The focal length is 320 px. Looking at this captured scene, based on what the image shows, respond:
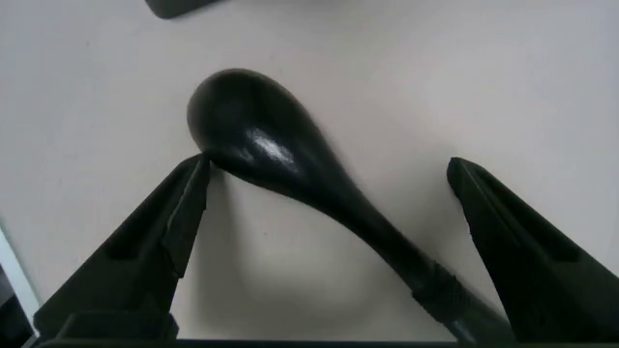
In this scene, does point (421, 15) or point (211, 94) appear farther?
point (421, 15)

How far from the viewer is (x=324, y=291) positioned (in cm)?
12.9

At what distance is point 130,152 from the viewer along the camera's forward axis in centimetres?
13.0

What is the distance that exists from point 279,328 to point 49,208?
0.345ft

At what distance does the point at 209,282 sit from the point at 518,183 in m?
0.140

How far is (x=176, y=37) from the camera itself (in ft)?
0.443

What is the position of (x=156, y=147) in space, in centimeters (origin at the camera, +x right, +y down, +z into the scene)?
(-6.3, -1.0, 13.0)

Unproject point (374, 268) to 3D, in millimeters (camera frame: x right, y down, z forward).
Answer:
(27, 39, 129)

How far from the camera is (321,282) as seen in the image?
129mm

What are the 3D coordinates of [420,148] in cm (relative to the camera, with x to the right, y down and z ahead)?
(4.9, -1.1, 13.9)

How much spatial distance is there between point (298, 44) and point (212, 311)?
0.393 ft

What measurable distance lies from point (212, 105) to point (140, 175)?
0.148ft

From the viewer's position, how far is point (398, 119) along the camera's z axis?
14.0 centimetres

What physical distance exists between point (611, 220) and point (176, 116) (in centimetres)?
19.6

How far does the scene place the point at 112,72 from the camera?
0.433ft

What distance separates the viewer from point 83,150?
0.128 m

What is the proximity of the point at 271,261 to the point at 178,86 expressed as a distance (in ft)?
0.272

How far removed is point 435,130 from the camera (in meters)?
0.140

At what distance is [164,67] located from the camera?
0.437 feet
